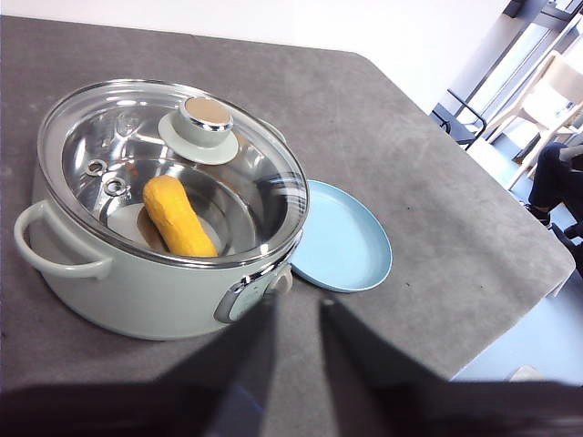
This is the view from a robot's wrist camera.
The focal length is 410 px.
Question: The gripper must shift which way to line up with the lid seen at (248, 198), left or right?
Answer: From what I can see, left.

Question: how far forward must the claw go to be level with the lid seen at (248, 198)
Answer: Looks like 34.4 centimetres.

